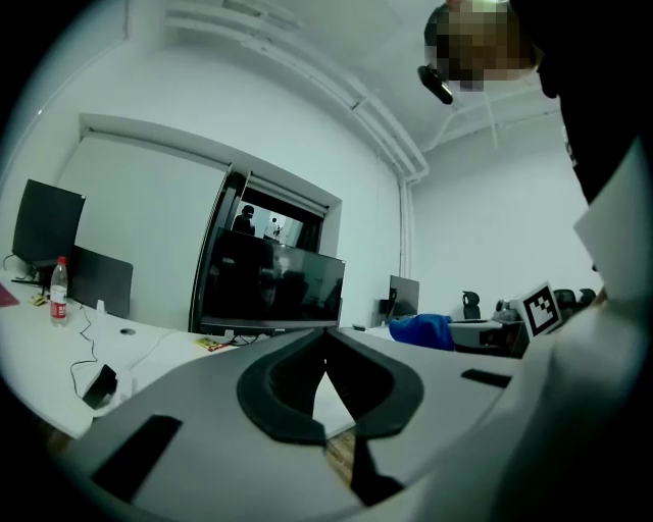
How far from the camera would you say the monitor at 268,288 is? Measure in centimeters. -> 58.5 cm
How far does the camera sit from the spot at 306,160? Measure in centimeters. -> 104.7 cm
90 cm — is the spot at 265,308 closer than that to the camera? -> yes
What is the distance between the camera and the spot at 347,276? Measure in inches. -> 46.8 in
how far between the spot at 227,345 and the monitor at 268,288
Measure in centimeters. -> 31.1 cm
